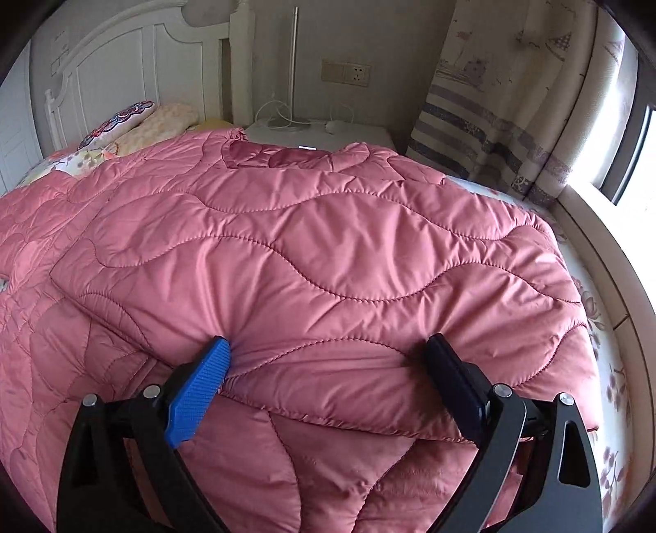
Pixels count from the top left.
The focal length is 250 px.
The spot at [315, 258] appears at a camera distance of 13 centimeters.
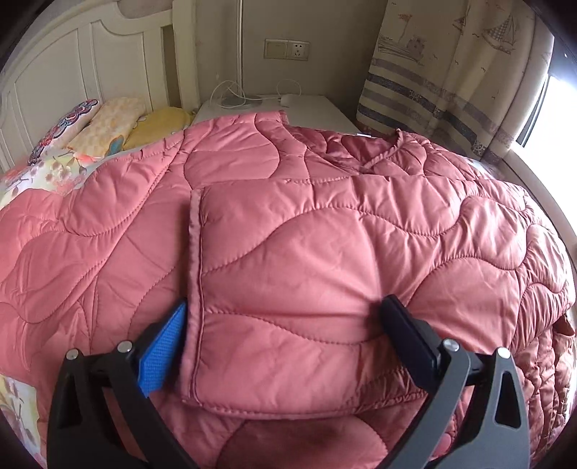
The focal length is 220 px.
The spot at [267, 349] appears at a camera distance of 8 centimeters.
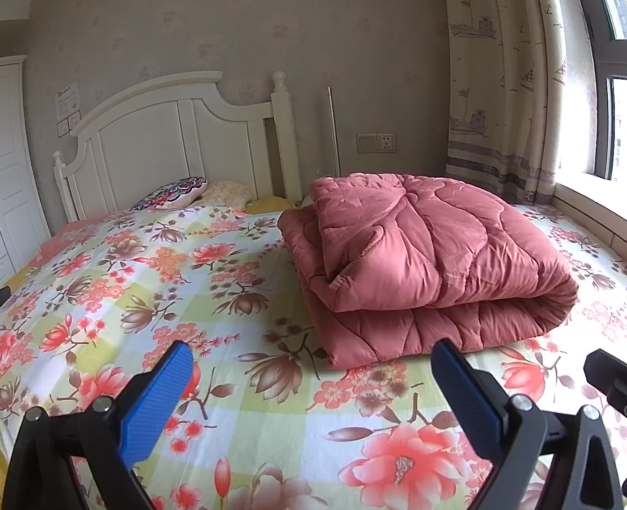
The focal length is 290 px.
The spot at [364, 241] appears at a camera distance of 20 centimeters.
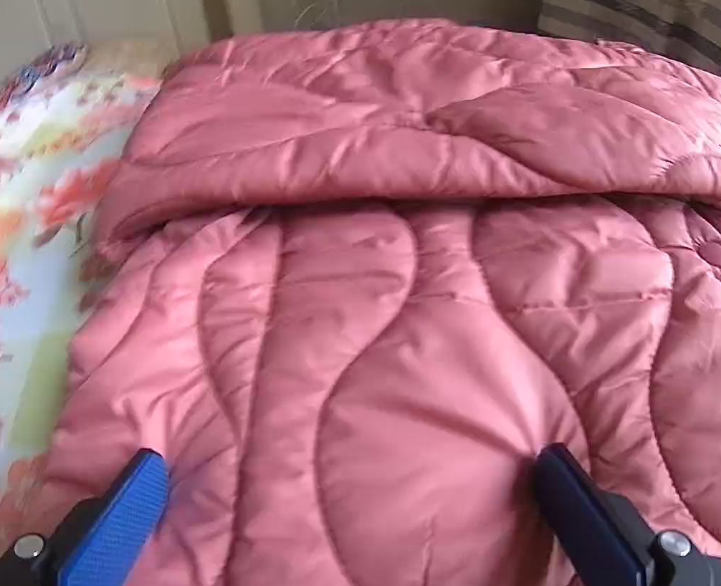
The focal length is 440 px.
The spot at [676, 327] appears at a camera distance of 12 centimeters.
